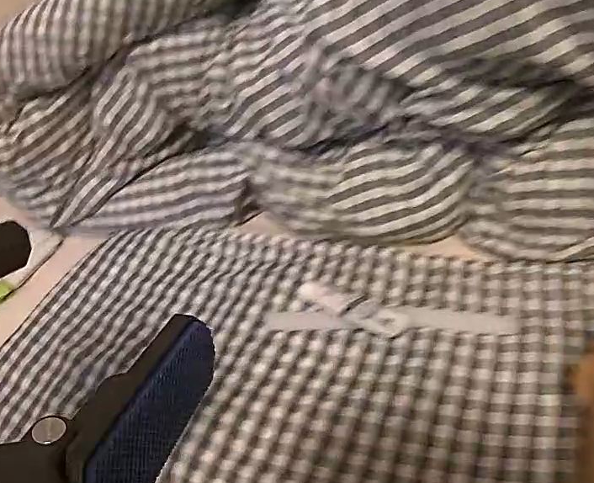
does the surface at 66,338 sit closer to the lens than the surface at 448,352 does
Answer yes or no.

no

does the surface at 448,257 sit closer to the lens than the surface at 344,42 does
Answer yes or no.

no

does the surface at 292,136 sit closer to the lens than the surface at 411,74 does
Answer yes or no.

no

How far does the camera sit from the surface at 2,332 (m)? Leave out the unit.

0.566

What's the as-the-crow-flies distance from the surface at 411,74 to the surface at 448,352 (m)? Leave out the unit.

0.242

